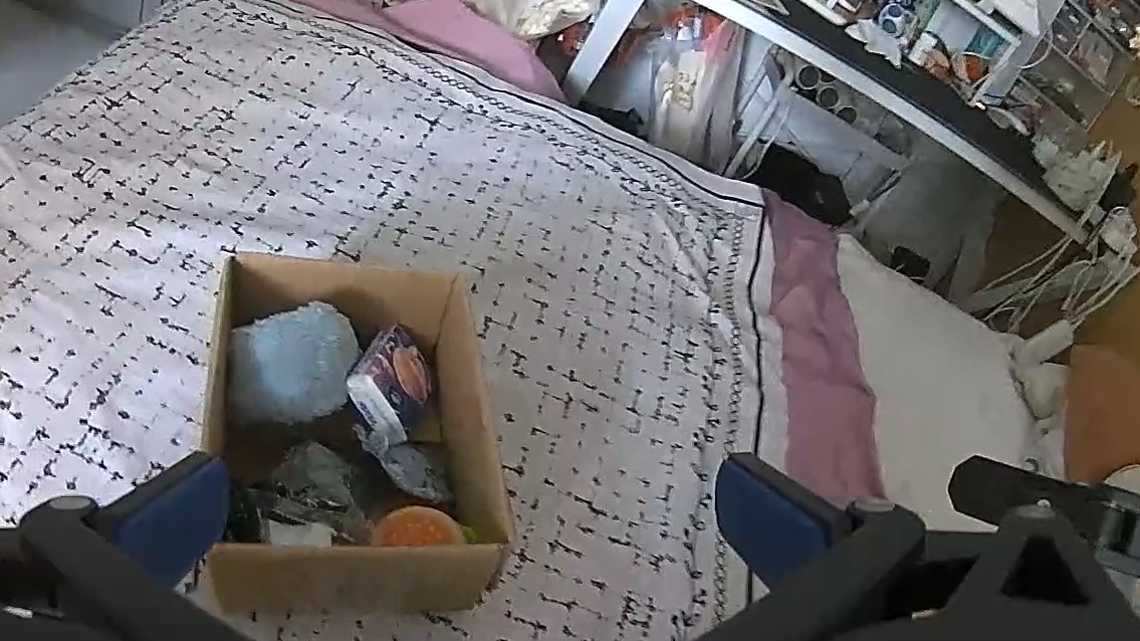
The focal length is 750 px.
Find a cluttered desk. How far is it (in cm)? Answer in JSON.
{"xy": [865, 33], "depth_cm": 94.8}
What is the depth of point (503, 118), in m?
0.866
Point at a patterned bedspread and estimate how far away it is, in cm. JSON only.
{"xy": [101, 234], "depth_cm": 55.6}
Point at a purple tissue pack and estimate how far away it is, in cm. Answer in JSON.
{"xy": [395, 382], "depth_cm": 46.9}
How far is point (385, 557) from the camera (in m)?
0.342
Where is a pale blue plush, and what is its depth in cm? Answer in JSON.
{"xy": [292, 365], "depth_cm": 42.1}
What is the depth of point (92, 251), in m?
0.542
